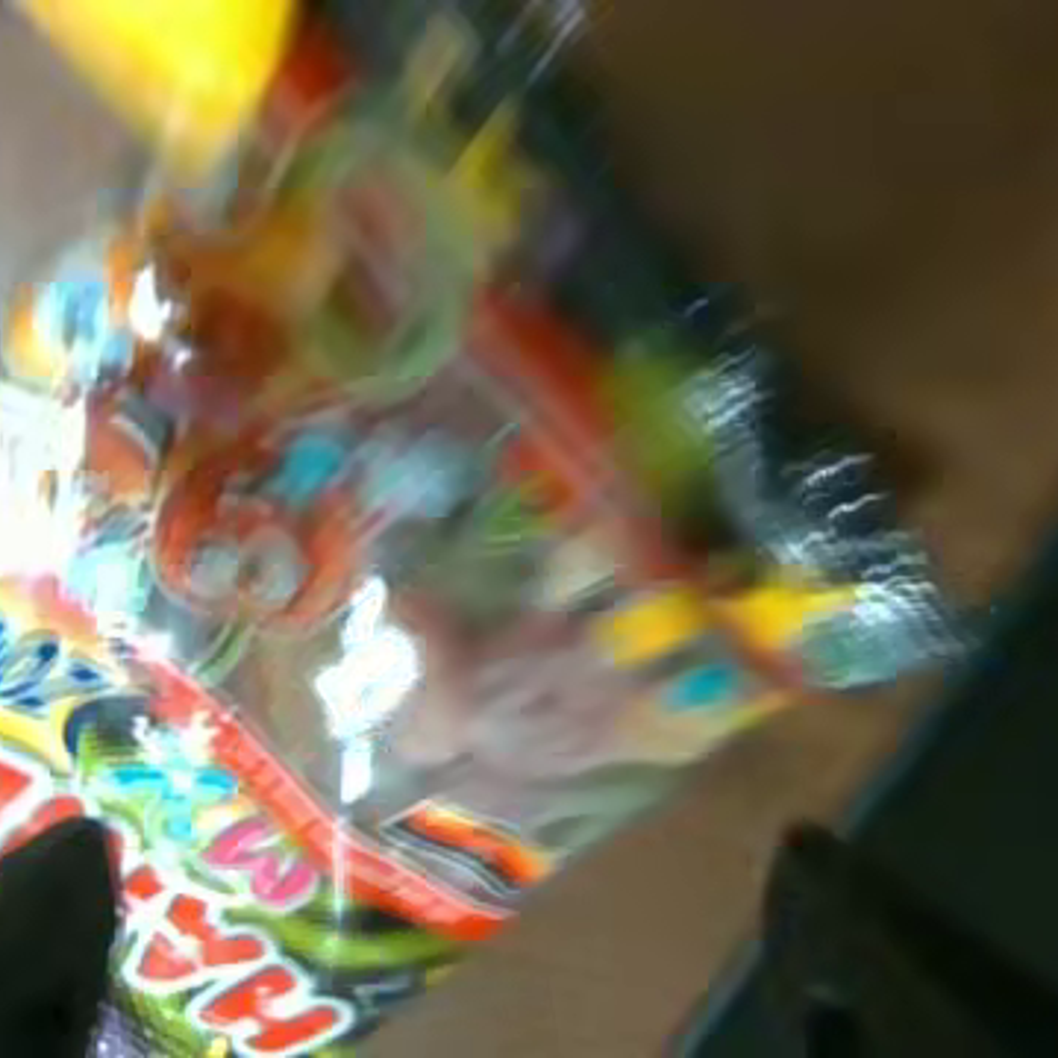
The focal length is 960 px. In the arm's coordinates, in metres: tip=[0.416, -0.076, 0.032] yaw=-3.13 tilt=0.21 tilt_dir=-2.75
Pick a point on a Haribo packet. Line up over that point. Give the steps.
Haribo packet: pixel (368, 586)
Going straight down, the gripper lands at: (381, 709)
Gap right in the image ~ -0.002 m
Gap up in the image ~ 0.018 m
Image right, in the arm's axes = (cos(yaw), sin(yaw)) = (cos(-3.13), sin(-3.13)) = (-1.000, -0.012)
Image up, in the arm's axes = (-sin(yaw), cos(yaw)) = (0.012, -1.000)
Move = gap right * image right + gap up * image up = -0.002 * (-1.000, -0.012) + 0.018 * (0.012, -1.000) = (0.002, -0.018) m
Goal = tip + move = (0.416, -0.076) + (0.002, -0.018) = (0.418, -0.094) m
Distance to move = sqrt(0.002**2 + (-0.018)**2) = 0.018 m
Lined up to begin with (within 0.02 m)? 0.018 < 0.02, so yes
